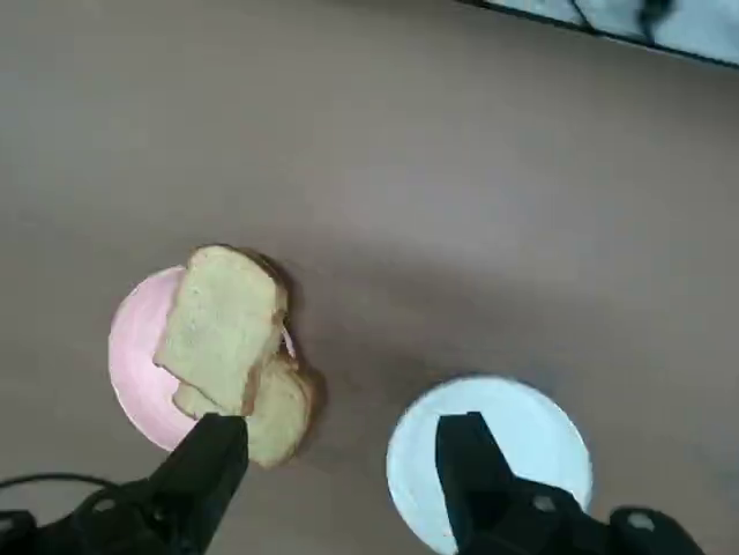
[request] Distance between the point at (176,28) and the point at (408,393) please
Report lengths in cm. Roughly is fine. Return JSON.
[reply] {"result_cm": 44}
[request] the point at (73,482) or the point at (408,393) nearer to camera
Return JSON.
[reply] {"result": "point at (408,393)"}
[request] is the camera less than 35 cm away from the point at (176,28)
Return JSON.
[reply] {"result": false}
[request] Check whether the distance from the camera to the point at (425,101) is below 24 cm. Return JSON.
[reply] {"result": false}
